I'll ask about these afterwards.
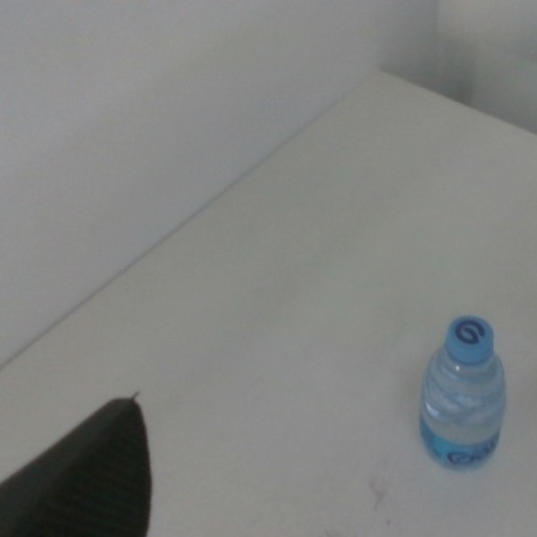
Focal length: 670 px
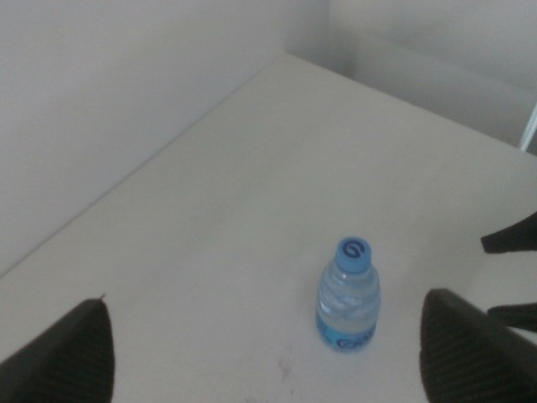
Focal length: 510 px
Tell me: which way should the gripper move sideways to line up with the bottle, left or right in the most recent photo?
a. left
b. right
b. right
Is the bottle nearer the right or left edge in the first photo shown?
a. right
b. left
a. right
